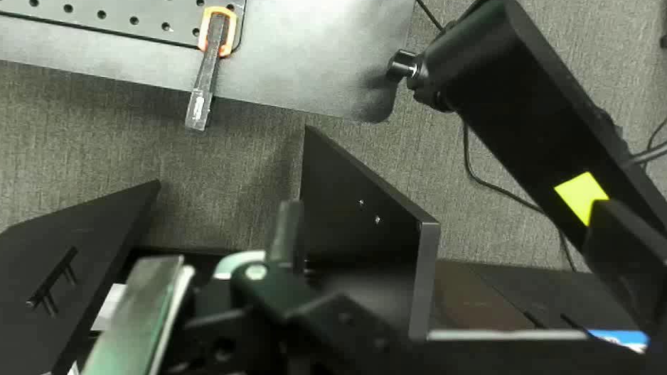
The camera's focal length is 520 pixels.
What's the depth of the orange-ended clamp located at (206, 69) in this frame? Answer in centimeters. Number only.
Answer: 45.5
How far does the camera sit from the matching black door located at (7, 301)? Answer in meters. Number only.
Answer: 0.639
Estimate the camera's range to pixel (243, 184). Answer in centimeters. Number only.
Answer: 126.8
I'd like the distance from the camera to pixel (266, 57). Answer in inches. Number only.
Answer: 18.9
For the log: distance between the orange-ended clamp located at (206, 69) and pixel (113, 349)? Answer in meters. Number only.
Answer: 0.392
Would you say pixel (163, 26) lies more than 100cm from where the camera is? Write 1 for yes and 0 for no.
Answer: 0
